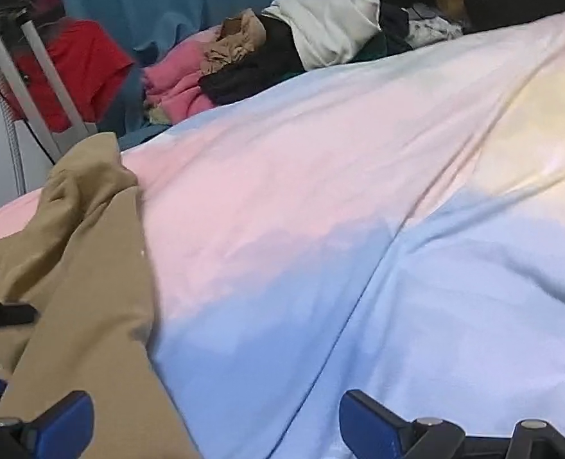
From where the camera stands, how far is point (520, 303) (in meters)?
0.231

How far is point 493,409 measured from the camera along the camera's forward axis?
183 mm

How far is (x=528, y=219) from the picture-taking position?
0.287 meters

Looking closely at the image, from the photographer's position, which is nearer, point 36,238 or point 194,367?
point 194,367

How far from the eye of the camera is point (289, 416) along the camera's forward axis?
0.694 ft

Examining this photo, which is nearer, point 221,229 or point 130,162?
point 221,229

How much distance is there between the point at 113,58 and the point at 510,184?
1.080 metres

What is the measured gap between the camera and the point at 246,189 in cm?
38.2

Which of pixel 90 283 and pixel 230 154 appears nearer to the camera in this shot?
pixel 90 283

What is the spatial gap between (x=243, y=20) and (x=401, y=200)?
3.248 feet

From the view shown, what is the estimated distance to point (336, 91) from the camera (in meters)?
0.514

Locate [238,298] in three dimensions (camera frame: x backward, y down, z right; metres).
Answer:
(-0.291, 0.042, -0.027)

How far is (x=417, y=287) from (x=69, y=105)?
1.143 meters

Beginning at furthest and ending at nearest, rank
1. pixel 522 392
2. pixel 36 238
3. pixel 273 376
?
pixel 36 238 → pixel 273 376 → pixel 522 392

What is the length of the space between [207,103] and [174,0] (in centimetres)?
46.7

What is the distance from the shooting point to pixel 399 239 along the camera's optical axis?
0.296m

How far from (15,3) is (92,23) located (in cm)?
21.1

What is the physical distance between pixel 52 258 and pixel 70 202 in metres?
0.051

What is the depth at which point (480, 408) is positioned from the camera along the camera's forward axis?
18.5cm

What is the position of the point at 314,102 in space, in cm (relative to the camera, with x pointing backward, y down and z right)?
(-49.6, -13.6, 3.6)

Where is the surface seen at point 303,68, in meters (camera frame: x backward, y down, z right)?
(-1.124, -0.395, 0.058)

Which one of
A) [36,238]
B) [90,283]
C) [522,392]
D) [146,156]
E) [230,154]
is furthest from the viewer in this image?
[146,156]

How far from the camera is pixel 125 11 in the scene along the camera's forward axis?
1.336m
